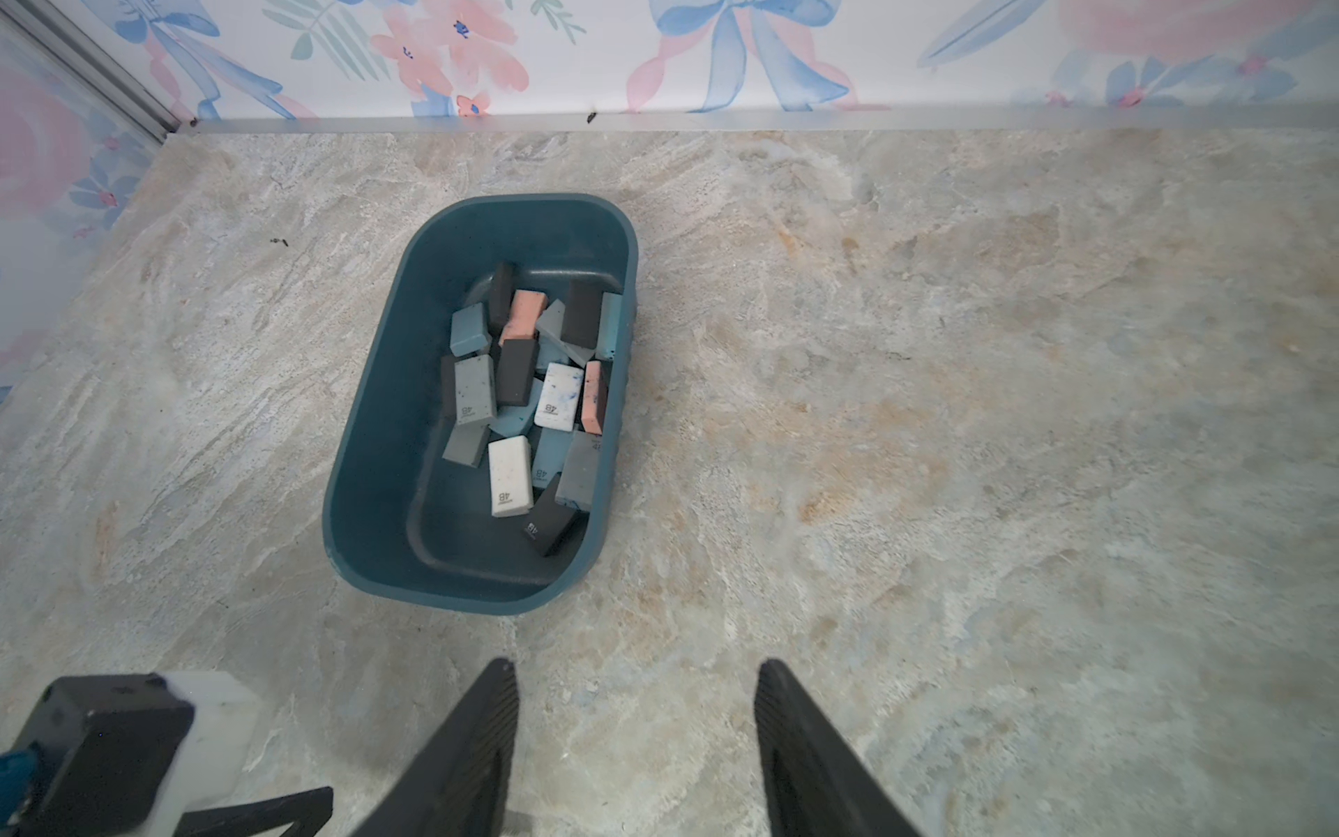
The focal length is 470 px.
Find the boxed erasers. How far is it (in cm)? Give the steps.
Pixel: (511, 473)
Edge pixels: (508, 438), (513, 515)
Size in the image = √((513 - 508)² + (515 - 438)²) = 77 px
Physical size ≈ 4.7 cm
Depth = focal length · physical size / size in the image = 470 · 4.7 / 77 = 28.7 cm
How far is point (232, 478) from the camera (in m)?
0.365
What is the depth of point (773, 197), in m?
0.364
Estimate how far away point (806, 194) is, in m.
0.360
